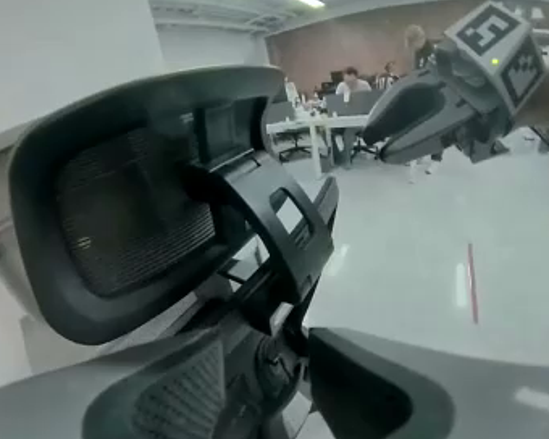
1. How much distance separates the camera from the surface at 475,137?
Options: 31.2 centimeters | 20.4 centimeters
20.4 centimeters
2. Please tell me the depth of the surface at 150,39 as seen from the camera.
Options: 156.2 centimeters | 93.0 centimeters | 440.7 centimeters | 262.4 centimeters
93.0 centimeters
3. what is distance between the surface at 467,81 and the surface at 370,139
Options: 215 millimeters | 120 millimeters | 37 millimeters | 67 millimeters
120 millimeters
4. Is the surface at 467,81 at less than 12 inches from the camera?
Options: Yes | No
Yes
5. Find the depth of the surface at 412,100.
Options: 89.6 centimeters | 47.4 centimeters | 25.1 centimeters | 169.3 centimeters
25.1 centimeters
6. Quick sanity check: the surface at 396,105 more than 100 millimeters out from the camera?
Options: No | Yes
Yes
